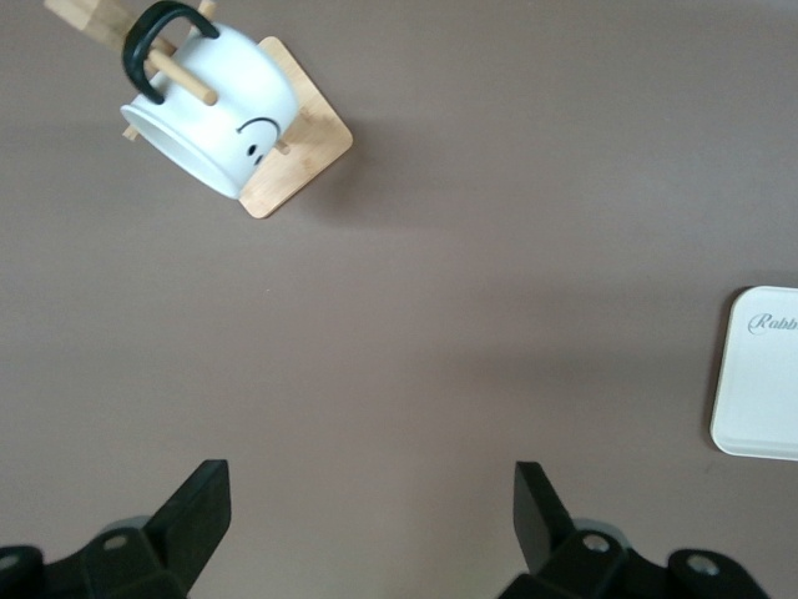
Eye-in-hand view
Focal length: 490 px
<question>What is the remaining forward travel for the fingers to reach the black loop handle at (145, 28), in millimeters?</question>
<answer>In the pointing direction, the distance still to close between the jaws and the black loop handle at (145, 28) is 140 millimeters.</answer>
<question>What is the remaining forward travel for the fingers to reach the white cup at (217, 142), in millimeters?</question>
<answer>In the pointing direction, the distance still to close between the jaws and the white cup at (217, 142) is 169 millimeters.</answer>
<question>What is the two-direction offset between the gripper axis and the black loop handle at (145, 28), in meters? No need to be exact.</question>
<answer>To line the gripper up with the black loop handle at (145, 28) in its own frame, it should move 0.14 meters left and 0.22 meters up.</answer>
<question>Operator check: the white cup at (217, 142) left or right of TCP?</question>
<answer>With the gripper as reference, the white cup at (217, 142) sits to the left.</answer>
